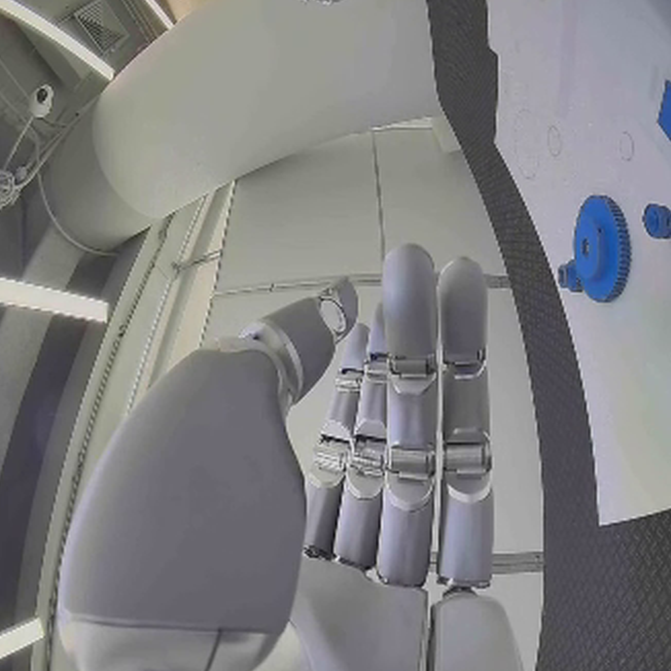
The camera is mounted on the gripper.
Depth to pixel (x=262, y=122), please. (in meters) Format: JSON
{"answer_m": 1.11}
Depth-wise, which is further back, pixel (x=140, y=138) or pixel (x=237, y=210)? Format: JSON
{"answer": "pixel (x=237, y=210)"}
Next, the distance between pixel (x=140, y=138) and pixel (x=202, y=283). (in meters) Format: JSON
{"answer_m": 0.80}
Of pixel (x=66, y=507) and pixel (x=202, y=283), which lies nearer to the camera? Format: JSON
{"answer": "pixel (x=66, y=507)"}
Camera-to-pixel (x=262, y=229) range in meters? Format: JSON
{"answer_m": 1.40}
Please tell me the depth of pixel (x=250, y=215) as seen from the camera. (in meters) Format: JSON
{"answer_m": 1.47}
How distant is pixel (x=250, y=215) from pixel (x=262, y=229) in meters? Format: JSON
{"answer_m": 0.15}
